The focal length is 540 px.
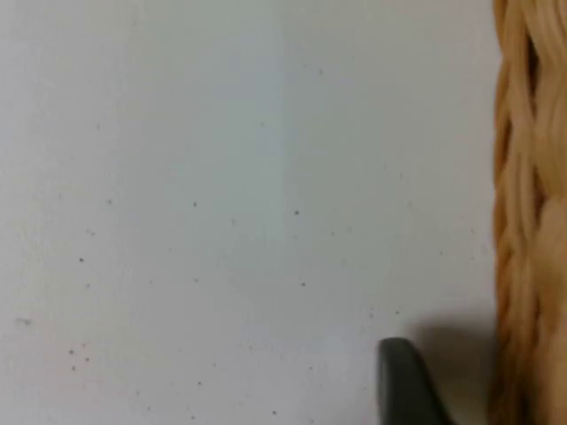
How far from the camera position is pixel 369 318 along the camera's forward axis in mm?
124

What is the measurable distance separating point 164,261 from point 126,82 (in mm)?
38

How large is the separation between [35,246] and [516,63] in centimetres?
10.9

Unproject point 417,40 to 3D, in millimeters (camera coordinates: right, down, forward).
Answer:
(29, -41, 122)

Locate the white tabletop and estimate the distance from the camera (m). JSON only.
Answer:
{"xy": [221, 177], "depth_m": 0.118}

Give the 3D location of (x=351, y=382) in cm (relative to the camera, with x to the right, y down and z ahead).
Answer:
(1.5, 3.7, 12.5)

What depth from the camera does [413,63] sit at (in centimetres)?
12.2

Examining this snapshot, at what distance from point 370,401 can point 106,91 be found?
90 mm

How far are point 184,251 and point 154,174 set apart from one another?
1.7 centimetres

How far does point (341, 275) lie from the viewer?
122 mm

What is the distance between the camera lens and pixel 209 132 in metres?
0.12

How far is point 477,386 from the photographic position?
129mm

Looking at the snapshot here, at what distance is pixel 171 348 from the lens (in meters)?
0.12

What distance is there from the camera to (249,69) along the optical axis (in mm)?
117

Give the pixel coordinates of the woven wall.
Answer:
(525,212)

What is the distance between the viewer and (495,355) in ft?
0.42
